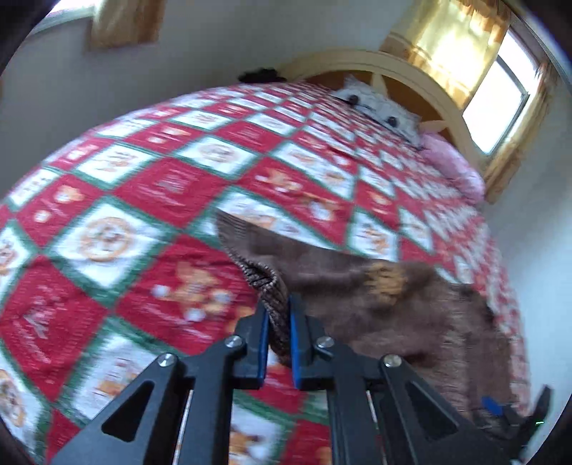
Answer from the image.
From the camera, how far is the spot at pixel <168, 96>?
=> 102.5 centimeters.
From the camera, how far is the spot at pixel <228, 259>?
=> 18.3 centimeters.
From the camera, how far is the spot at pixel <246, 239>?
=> 19.8 centimeters.
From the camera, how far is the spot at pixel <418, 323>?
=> 21.3 centimeters.
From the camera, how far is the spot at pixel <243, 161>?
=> 28.6 centimeters.
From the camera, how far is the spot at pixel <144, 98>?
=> 86.0 centimeters.
